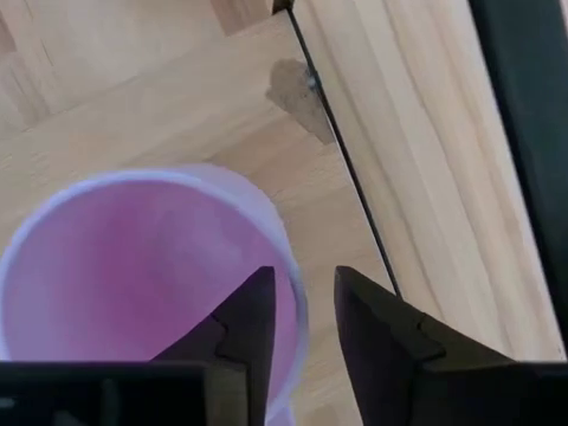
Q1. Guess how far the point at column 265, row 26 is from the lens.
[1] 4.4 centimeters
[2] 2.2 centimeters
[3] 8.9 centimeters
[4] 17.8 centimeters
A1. 4

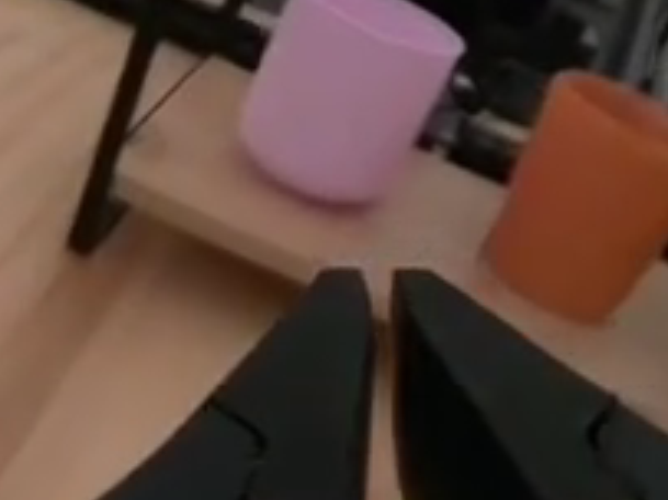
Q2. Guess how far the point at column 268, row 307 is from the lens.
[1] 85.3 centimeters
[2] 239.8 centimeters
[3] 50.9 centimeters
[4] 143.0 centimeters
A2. 3

